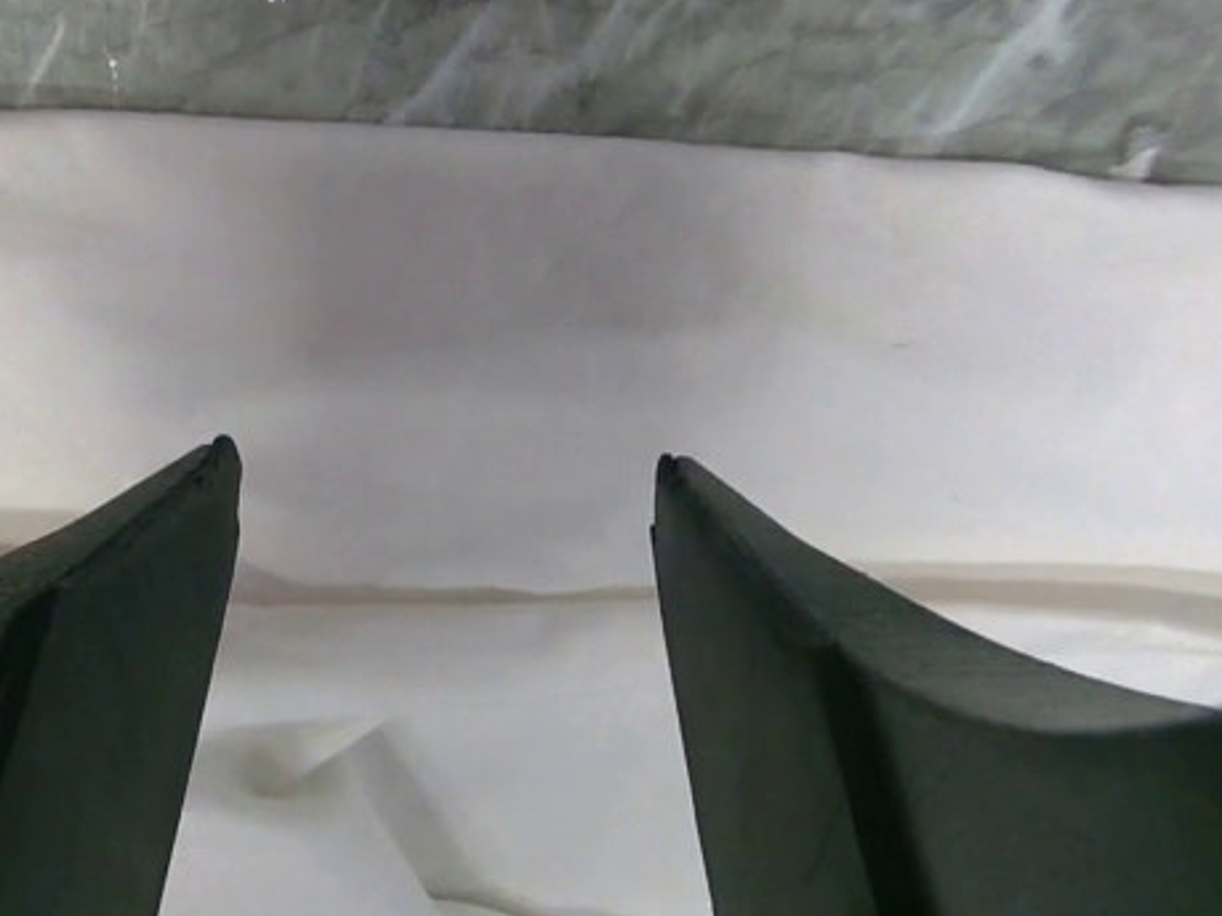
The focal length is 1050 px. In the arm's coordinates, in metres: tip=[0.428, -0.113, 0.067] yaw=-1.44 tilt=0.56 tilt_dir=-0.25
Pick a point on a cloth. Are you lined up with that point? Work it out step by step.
Cloth: at (1042, 398)
Spot straight below the gripper: (394, 348)
Offset right in the image ≈ 0.142 m
Offset up in the image ≈ -0.022 m
Image right, in the arm's axes = (cos(yaw), sin(yaw)) = (cos(-1.44), sin(-1.44)) = (0.130, -0.991)
Image up, in the arm's axes = (-sin(yaw), cos(yaw)) = (0.991, 0.130)
Move = offset right × image right + offset up × image up = 0.142 × (0.130, -0.991) + (-0.022) × (0.991, 0.130) = (-0.003, -0.144) m
Goal = tip + move = (0.428, -0.113) + (-0.003, -0.144) = (0.425, -0.257) m
Length of the move = √((-0.003)² + (-0.144)²) = 0.144 m
Lined up (within 0.02 m)? 0.144 ≥ 0.02, so no
